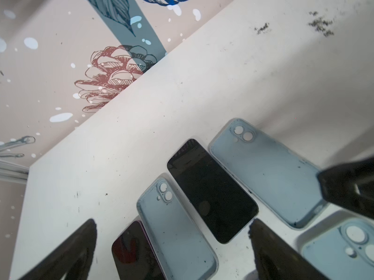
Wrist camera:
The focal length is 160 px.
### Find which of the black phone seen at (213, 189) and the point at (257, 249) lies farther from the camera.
The more distant is the black phone seen at (213, 189).

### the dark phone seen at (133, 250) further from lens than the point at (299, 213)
yes

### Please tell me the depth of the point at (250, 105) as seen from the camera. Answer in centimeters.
Maybe 28.4cm.

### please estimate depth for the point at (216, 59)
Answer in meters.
About 0.355m.

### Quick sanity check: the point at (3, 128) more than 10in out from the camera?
yes

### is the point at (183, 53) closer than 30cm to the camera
no

